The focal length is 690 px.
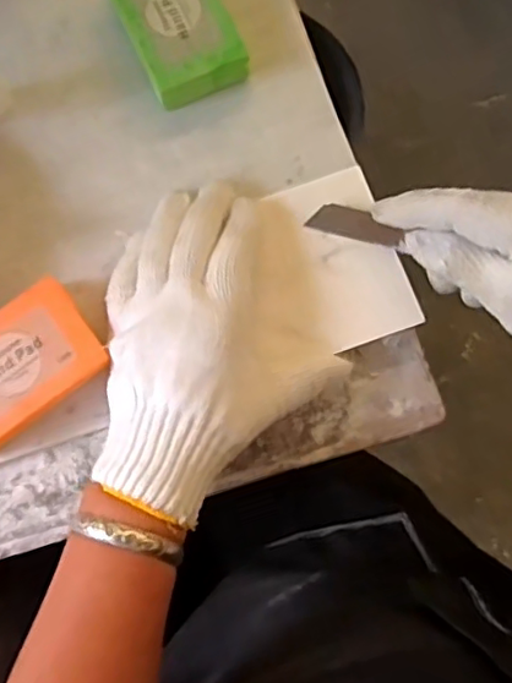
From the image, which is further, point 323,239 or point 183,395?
point 323,239

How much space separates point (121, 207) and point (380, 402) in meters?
0.20

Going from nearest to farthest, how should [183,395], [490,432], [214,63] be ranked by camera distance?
[183,395]
[214,63]
[490,432]

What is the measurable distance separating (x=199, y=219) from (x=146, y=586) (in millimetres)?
194

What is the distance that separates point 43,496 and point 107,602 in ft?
0.33

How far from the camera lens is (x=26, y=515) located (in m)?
0.41

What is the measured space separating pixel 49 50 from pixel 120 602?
336 mm

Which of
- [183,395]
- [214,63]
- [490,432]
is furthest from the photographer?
[490,432]

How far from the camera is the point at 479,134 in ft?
4.39

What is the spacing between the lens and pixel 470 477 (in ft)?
4.19

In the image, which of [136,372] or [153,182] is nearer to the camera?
[136,372]

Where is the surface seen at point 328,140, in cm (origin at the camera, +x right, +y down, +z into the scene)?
(4.5, -12.8, 42.9)

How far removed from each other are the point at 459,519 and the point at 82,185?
3.383 feet

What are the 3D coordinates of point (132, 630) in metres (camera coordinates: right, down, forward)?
(-0.058, 0.132, 0.333)

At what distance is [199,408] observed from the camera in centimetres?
35.3

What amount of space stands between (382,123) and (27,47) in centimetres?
101.7

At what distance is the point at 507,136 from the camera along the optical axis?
4.383 feet

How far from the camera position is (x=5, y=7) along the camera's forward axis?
43.2 centimetres

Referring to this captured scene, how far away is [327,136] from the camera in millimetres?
429

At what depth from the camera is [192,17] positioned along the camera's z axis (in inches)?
15.68

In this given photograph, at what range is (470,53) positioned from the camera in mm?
1347

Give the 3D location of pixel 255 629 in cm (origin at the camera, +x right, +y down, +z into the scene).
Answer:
(-0.3, 17.9, 46.2)

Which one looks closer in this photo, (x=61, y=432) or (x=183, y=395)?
(x=183, y=395)
